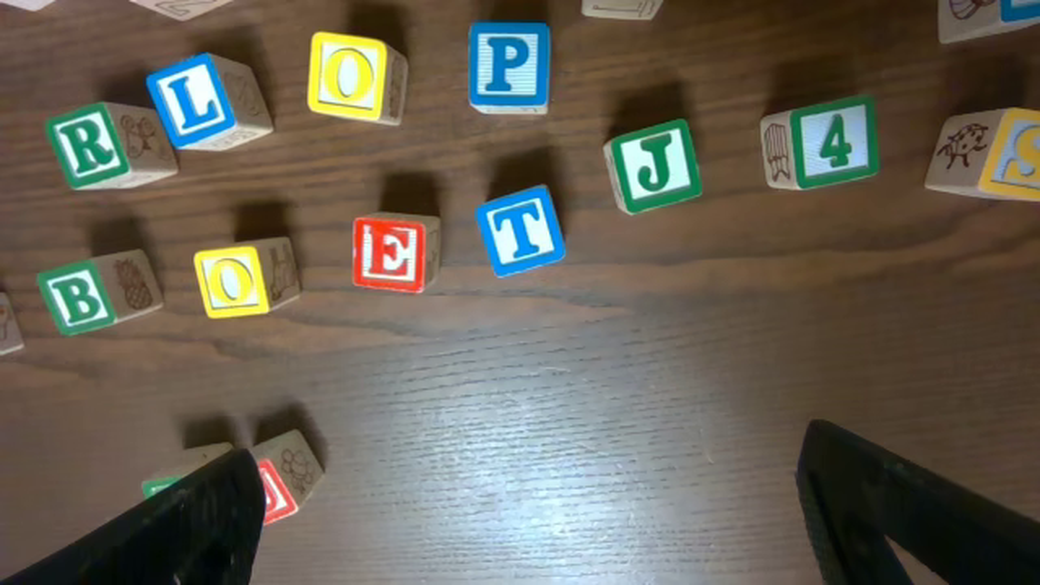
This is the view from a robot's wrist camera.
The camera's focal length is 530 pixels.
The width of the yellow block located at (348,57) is 1.2 inches.
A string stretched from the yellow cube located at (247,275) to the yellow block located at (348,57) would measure 3.9 inches.
